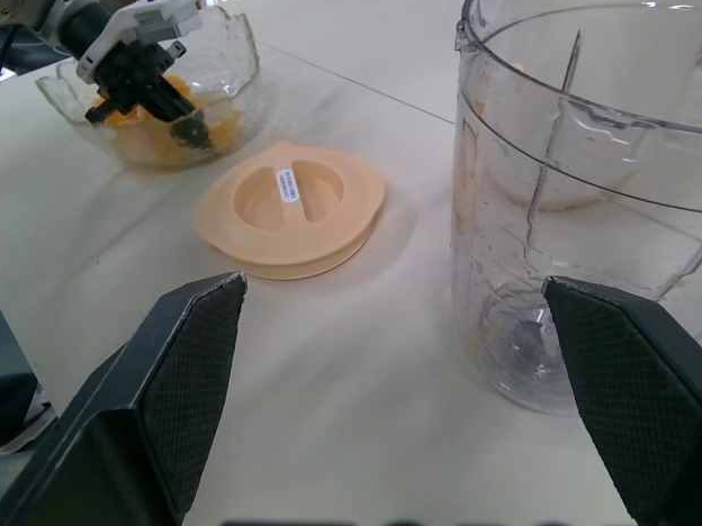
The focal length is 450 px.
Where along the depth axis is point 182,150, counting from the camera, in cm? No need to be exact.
36 cm.
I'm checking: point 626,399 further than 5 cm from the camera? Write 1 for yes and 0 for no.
1
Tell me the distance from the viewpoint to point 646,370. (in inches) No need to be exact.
3 in.
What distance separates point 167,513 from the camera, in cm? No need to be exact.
6 cm.
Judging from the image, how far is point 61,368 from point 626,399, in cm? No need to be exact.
29 cm.
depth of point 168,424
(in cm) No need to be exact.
6 cm.
